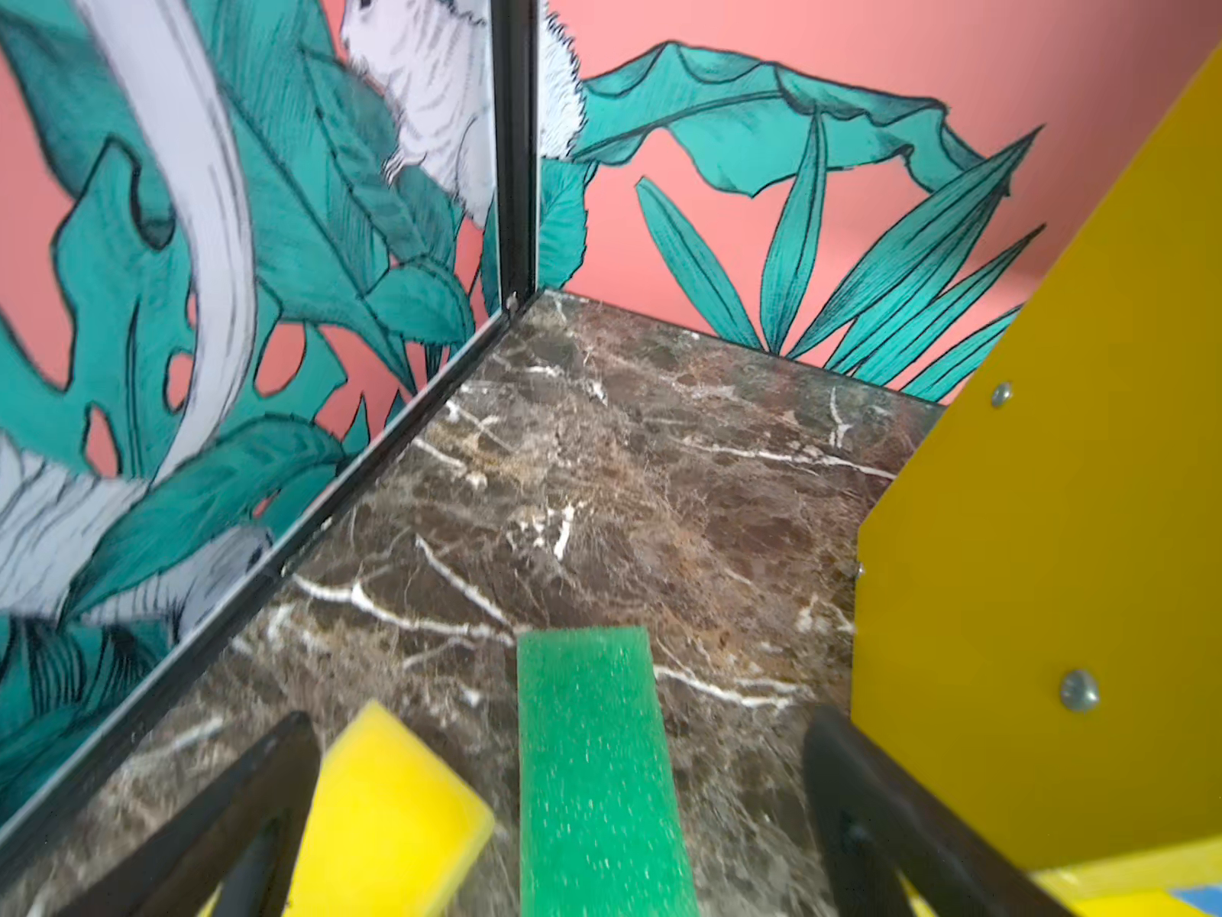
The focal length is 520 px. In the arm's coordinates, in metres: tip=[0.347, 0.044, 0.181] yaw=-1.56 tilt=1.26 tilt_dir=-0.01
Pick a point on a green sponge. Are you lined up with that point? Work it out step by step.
Green sponge: at (603, 854)
Going straight down, the gripper lands at: (519, 882)
Error right in the image: about 0.034 m
Error up in the image: about 0.008 m
Image right, in the arm's axes = (cos(yaw), sin(yaw)) = (cos(-1.56), sin(-1.56)) = (0.011, -1.000)
Image up, in the arm's axes = (-sin(yaw), cos(yaw)) = (1.000, 0.011)
Move = error right * image right + error up * image up = 0.034 * (0.011, -1.000) + 0.008 * (1.000, 0.011) = (0.008, -0.034) m
New position = tip + move = (0.347, 0.044) + (0.008, -0.034) = (0.355, 0.010) m
Distance to move = sqrt(0.008^2 + (-0.034)^2) = 0.035 m
Lined up (within 0.02 m)? 0.035 >= 0.02, so no
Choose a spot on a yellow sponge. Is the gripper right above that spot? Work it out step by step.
Yellow sponge: at (399, 826)
Going straight down, the gripper lands at: (519, 882)
Error right in the image: about -0.048 m
Error up in the image: about 0.015 m
Image right, in the arm's axes = (cos(yaw), sin(yaw)) = (cos(-1.56), sin(-1.56)) = (0.011, -1.000)
Image up, in the arm's axes = (-sin(yaw), cos(yaw)) = (1.000, 0.011)
Move = error right * image right + error up * image up = -0.048 * (0.011, -1.000) + 0.015 * (1.000, 0.011) = (0.014, 0.048) m
New position = tip + move = (0.347, 0.044) + (0.014, 0.048) = (0.361, 0.092) m
Distance to move = sqrt(0.014^2 + 0.048^2) = 0.050 m
Lined up (within 0.02 m)? 0.050 >= 0.02, so no
